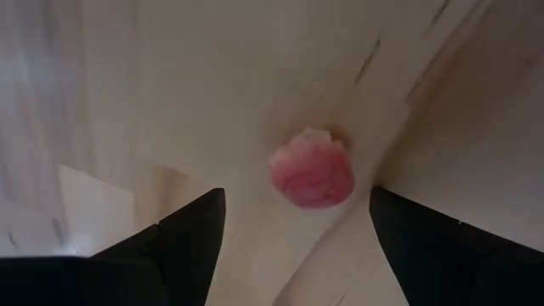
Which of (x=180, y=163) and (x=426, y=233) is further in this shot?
(x=180, y=163)

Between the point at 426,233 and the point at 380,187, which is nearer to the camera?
the point at 426,233

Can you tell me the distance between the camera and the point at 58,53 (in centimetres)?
10.4

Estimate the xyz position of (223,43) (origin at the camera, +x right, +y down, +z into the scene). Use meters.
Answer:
(-0.017, -0.037, 0.091)

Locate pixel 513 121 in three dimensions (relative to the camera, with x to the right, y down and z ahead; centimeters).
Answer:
(7.7, -1.1, 8.7)

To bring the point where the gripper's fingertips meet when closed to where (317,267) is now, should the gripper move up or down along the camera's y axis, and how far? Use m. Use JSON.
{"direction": "down", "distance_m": 0.040}

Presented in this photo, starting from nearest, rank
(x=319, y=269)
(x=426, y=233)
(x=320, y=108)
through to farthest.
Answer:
(x=426, y=233)
(x=320, y=108)
(x=319, y=269)

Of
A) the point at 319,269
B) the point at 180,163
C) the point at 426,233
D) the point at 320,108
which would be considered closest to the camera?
the point at 426,233

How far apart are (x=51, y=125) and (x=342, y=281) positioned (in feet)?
0.538

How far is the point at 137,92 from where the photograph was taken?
10.7 centimetres

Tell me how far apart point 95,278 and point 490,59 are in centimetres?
10.8

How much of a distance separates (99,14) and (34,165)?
0.324 ft

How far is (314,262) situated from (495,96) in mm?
107

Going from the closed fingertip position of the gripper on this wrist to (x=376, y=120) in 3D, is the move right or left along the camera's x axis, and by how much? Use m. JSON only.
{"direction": "right", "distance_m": 0.025}

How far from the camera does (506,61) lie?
7.8cm

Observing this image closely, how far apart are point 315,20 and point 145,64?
6.2 centimetres

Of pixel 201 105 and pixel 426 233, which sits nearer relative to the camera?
pixel 426 233

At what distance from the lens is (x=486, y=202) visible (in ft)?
0.346

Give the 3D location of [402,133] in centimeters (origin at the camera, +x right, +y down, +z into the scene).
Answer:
(4.5, -0.8, 9.6)

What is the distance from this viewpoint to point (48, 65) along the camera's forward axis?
0.353ft

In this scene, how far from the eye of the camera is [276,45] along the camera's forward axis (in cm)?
8.8

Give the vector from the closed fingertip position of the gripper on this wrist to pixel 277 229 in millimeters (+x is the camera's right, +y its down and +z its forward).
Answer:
(-8, 17, 26)

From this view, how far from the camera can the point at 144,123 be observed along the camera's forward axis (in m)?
0.115

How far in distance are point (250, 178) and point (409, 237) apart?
0.215 ft

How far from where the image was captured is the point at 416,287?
7.9 cm

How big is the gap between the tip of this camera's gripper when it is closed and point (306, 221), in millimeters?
23

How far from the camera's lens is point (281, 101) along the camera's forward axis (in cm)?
9.8
